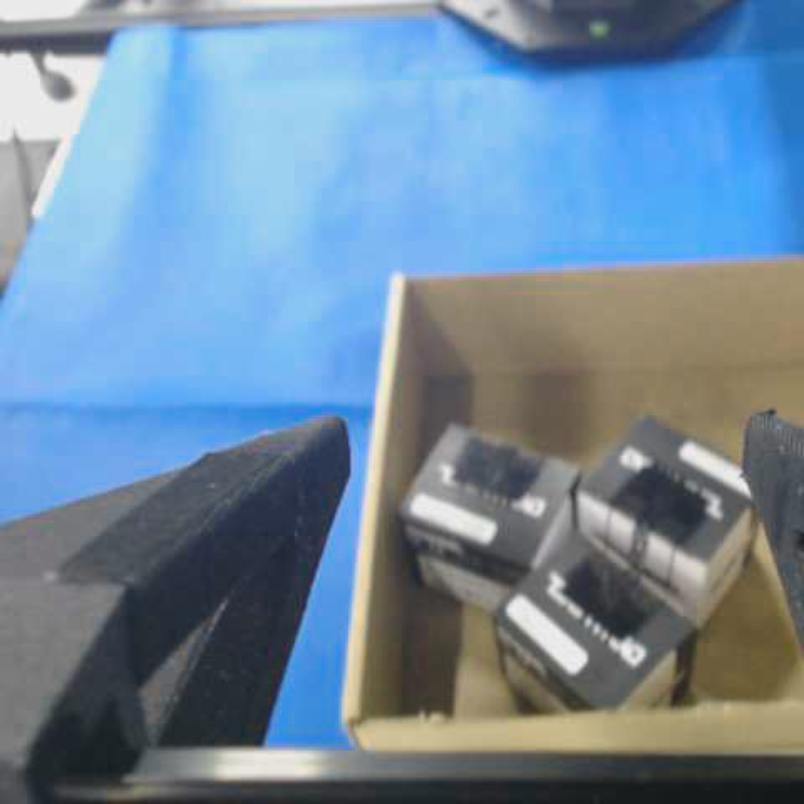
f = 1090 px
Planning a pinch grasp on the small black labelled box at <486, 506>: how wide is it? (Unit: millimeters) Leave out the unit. 62
